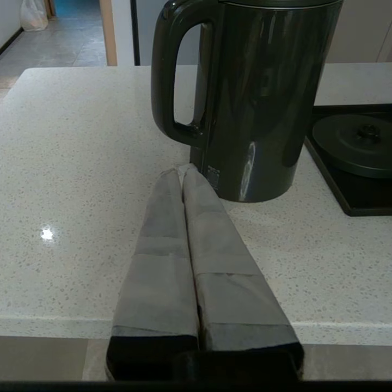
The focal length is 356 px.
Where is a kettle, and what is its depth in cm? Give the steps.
Pixel: (256, 98)
Edges: (151, 101), (314, 101)
Span in the image = 314 - 151 = 163 px
Actual span ≈ 17.1 cm
Distance from the camera = focal length · actual span / span in the image = 356 · 17.1 / 163 = 37.3 cm
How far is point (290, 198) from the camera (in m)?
0.456
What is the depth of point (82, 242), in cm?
41.9
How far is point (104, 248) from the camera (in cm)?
41.0
